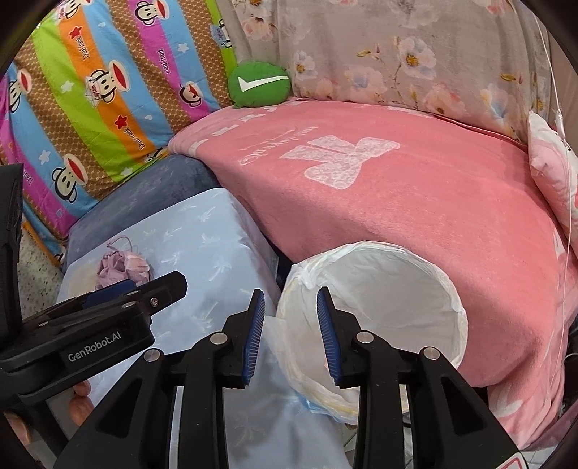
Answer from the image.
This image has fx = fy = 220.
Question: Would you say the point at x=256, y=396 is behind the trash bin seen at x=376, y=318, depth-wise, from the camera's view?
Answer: No.

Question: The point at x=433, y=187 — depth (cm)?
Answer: 35.7 cm.

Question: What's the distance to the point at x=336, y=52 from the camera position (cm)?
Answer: 69.2 cm.

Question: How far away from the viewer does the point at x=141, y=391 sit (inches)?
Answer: 1.9 in.

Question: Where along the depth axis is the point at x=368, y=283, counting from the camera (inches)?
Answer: 14.7 in.

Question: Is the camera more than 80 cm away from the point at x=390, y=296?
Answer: No.

